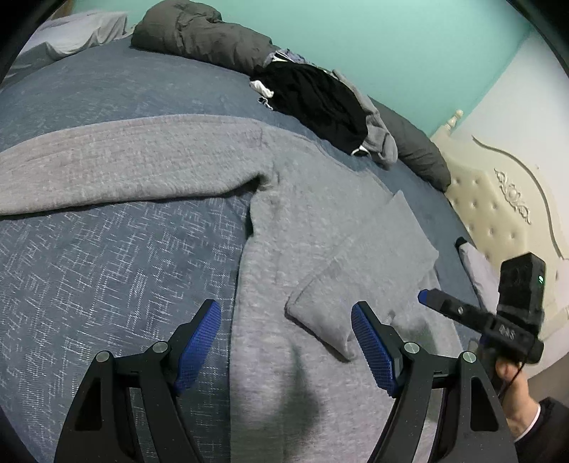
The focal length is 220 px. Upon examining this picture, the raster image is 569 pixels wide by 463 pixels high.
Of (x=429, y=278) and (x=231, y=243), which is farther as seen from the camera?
(x=429, y=278)

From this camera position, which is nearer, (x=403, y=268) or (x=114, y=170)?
(x=114, y=170)

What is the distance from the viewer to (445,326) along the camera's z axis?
0.325 meters

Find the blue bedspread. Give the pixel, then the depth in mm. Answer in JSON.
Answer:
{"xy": [106, 285], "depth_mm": 122}

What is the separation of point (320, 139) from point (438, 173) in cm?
87.1

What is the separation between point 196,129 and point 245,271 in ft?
0.733

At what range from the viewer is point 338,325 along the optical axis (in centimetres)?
21.2

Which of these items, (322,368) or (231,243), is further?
(231,243)

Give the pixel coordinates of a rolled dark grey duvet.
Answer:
(199, 36)

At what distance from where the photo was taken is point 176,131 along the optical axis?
24.8 cm

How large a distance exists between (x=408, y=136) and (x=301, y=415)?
1147mm

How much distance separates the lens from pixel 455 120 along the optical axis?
100.1cm

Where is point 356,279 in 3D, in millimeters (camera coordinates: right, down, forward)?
(91, 50, 272)

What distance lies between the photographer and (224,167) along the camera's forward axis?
0.258 metres

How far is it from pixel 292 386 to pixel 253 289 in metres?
0.091

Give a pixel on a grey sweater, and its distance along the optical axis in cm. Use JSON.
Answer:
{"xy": [320, 221], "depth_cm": 30.4}

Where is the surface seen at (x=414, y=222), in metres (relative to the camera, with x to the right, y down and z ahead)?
(0.325, -0.046, 0.487)

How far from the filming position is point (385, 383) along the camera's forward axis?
0.064 meters

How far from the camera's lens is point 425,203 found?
2.537 ft

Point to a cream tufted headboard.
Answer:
(498, 213)

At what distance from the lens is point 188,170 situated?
223mm
